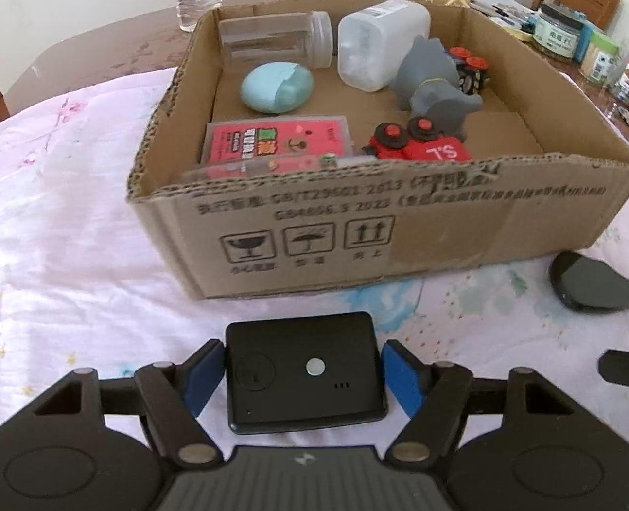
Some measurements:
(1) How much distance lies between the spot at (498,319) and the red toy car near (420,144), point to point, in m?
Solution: Looks like 0.100 m.
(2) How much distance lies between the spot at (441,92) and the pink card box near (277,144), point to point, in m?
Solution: Looks like 0.102 m.
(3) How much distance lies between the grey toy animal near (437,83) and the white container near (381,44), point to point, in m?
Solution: Looks like 0.058 m.
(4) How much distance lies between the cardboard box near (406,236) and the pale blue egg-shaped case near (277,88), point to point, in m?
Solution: Looks like 0.143 m.
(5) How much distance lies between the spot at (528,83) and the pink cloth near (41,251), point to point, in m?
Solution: Looks like 0.368 m.
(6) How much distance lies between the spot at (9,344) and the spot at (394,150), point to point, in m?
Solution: Looks like 0.243 m.
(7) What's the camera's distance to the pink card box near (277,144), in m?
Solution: 0.199 m.
